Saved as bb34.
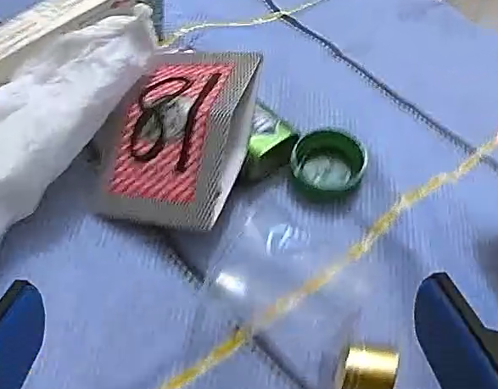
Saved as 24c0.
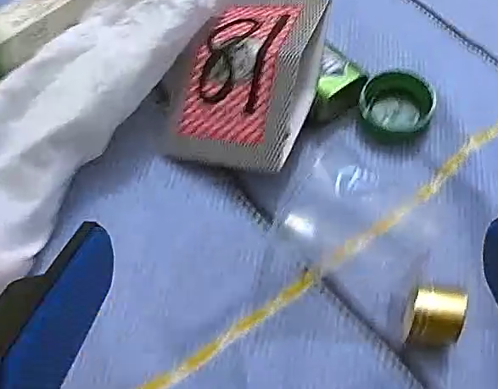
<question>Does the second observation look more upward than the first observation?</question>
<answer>No</answer>
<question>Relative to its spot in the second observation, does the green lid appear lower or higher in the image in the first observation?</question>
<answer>Lower</answer>
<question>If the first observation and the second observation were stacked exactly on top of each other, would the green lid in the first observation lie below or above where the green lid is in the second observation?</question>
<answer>Below</answer>
